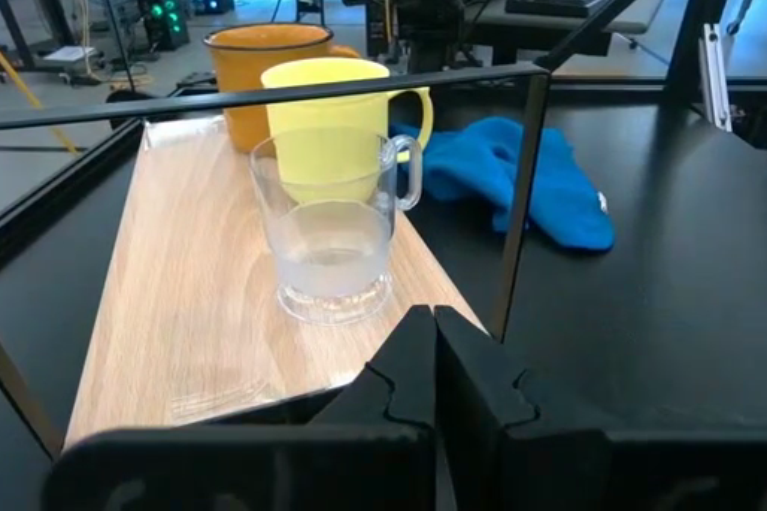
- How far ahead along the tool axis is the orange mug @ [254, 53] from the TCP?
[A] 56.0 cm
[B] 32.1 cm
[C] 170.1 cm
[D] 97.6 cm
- B
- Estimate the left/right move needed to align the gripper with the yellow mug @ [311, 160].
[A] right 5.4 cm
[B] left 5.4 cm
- B
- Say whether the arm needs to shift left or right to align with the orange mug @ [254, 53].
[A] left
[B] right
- A
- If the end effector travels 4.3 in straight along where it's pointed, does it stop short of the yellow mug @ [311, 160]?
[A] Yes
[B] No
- A
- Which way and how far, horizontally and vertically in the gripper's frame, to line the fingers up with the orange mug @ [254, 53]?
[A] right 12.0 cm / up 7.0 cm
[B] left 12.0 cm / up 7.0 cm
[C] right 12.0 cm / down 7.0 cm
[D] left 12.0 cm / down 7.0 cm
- B
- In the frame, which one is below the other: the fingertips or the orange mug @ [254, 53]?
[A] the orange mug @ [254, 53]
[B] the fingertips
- B
